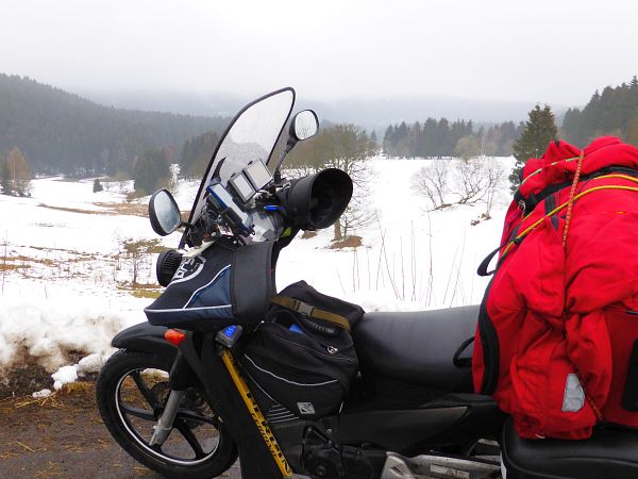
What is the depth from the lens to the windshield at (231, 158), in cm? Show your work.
Edge pixels: (292, 87), (188, 225)
Real size parallel to the image plane ≈ 46.4 cm
Size in pixels = √((292 − 188)² + (225 − 87)²) = 173 px
Focal length ≈ 590 px
Depth = focal length × real size / size in pixels = 590 × 46.4 / 173 = 158.2 cm
